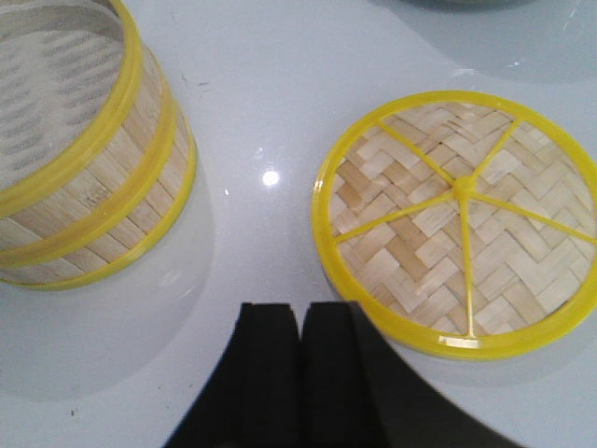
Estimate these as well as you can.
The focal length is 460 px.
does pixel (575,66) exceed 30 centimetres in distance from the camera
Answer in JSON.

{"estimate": true}

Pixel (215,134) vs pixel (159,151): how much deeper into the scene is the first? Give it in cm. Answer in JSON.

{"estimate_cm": 8.5}

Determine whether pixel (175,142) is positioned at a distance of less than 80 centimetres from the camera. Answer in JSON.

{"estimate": true}

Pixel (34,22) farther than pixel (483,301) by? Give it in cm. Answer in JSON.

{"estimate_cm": 6.6}

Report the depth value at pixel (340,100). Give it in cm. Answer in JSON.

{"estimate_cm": 43.3}

